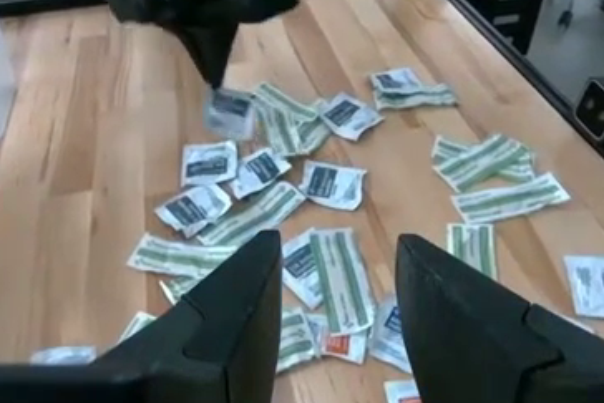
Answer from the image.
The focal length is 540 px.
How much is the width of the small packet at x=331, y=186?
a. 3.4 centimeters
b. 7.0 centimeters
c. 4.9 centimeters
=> c
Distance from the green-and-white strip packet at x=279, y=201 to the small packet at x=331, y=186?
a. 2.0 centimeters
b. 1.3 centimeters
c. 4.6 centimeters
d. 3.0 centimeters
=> c
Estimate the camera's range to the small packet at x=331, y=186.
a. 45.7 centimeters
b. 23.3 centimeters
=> a
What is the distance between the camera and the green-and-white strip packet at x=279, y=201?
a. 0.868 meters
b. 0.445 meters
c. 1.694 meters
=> b
